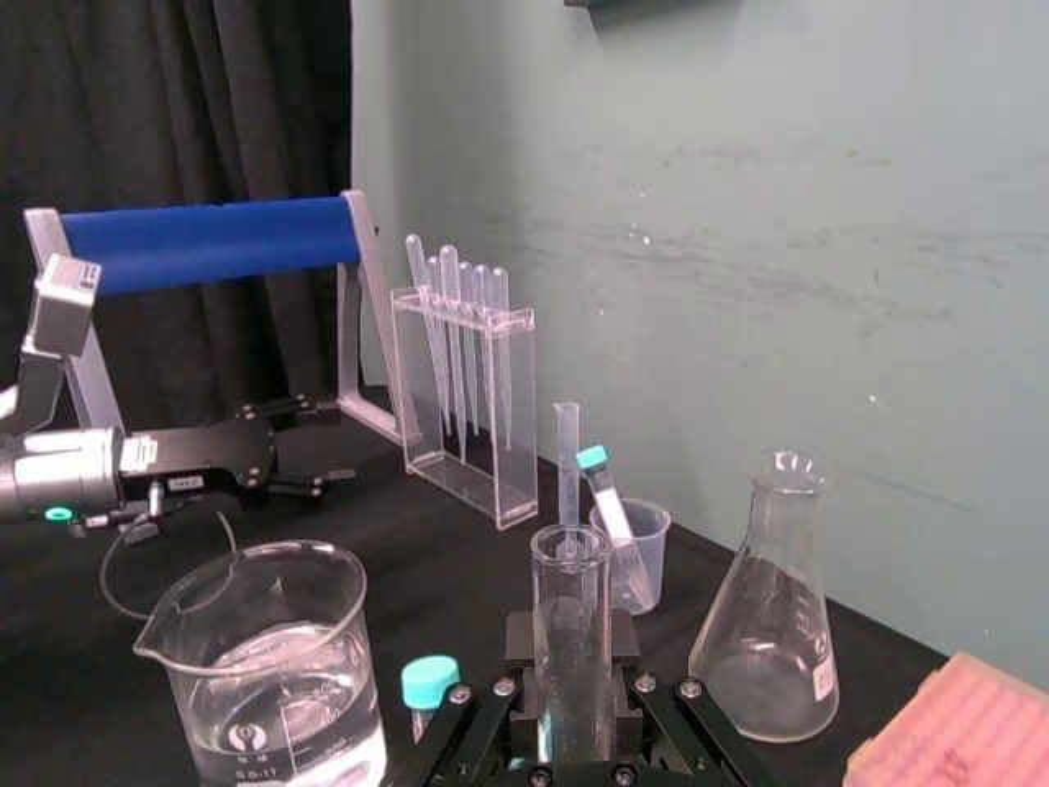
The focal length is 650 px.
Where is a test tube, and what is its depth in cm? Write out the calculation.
Pixel: (569, 577)
Edges: (535, 644), (610, 642)
Size in the image = √((610 - 535)² + (644 - 642)²) = 75 px
True size ≈ 1.7 cm
Depth = focal length · true size / size in the image = 650 · 1.7 / 75 = 14.7 cm
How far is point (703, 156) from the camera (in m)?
0.751
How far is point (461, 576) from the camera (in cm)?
50.6
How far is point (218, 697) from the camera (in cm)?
26.2
